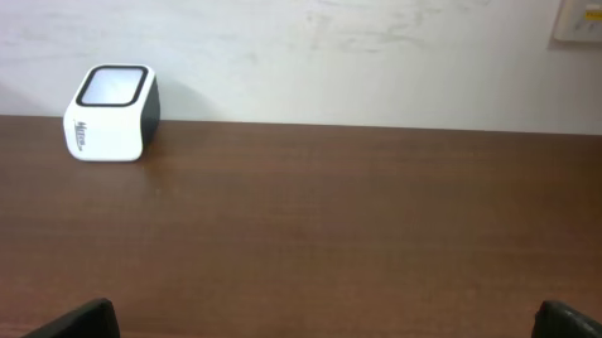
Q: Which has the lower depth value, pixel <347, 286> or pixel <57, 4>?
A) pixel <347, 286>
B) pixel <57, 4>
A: A)
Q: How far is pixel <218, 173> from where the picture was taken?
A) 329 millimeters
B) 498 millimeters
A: B)
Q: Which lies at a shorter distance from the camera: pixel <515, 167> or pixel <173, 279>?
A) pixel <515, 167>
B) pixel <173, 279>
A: B)
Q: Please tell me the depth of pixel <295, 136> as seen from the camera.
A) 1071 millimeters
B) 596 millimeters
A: B)
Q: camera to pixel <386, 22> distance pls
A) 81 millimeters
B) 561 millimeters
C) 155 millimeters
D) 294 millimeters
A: B)
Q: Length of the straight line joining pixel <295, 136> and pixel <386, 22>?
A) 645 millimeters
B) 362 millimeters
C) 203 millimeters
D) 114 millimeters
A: C)
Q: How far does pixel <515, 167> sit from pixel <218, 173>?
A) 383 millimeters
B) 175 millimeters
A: A)
